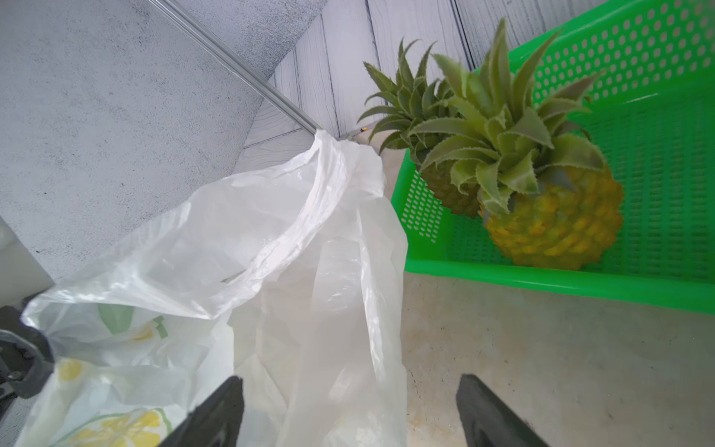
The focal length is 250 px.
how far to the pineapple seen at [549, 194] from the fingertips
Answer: Approximately 18.3 cm.
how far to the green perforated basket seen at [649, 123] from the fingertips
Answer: Approximately 36.6 cm.
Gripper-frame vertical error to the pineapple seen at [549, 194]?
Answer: 3.4 cm up.
